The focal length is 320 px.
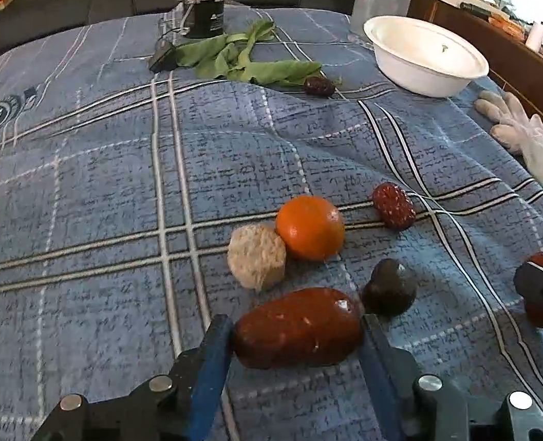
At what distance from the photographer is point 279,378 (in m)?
0.113

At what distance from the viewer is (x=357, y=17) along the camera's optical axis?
384mm

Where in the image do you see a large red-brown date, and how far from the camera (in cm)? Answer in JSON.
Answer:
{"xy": [297, 328], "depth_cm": 10.2}

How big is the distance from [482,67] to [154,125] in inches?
13.20

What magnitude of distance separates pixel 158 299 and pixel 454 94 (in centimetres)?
34.5

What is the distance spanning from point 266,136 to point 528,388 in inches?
8.54

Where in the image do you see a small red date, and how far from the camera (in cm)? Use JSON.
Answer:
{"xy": [393, 206], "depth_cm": 16.2}

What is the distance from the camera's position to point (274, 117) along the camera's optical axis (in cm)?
22.1

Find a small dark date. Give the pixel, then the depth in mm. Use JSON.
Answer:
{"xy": [319, 87], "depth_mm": 257}

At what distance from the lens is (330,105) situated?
217 millimetres

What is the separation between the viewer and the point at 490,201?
182mm

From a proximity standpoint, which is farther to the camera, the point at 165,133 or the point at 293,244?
the point at 165,133

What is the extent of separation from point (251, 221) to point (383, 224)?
2.91 inches

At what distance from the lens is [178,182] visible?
0.177m

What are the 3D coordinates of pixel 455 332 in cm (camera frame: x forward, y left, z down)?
(12.8, -8.9, 5.4)

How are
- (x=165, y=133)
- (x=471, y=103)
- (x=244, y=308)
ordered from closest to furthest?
(x=244, y=308) → (x=165, y=133) → (x=471, y=103)

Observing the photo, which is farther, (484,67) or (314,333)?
(484,67)

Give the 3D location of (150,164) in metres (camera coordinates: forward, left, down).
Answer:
(0.181, 0.074, -0.034)

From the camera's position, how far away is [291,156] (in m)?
0.191

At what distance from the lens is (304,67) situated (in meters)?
0.276

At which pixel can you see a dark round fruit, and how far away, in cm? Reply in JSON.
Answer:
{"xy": [388, 288], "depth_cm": 12.8}
